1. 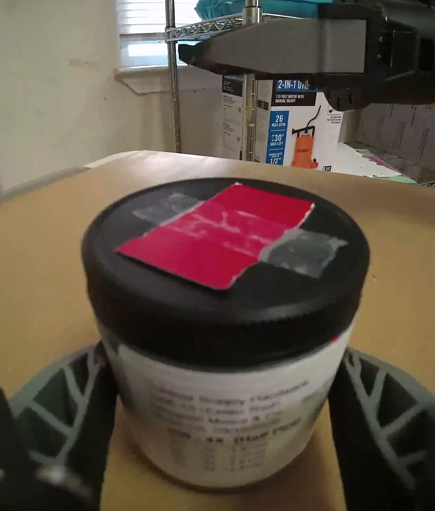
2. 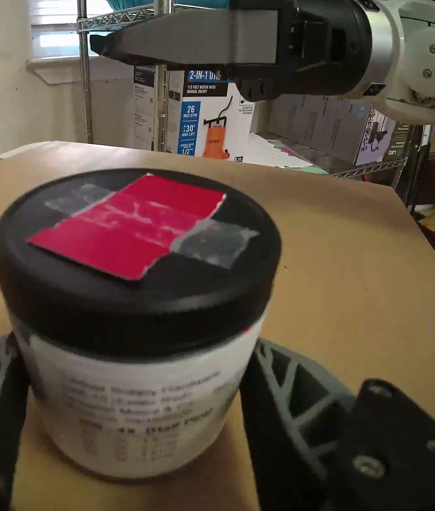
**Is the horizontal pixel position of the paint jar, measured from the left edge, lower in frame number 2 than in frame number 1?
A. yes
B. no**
A

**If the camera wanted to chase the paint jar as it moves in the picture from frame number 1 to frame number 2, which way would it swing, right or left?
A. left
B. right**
A

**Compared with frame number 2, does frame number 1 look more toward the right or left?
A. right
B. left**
B

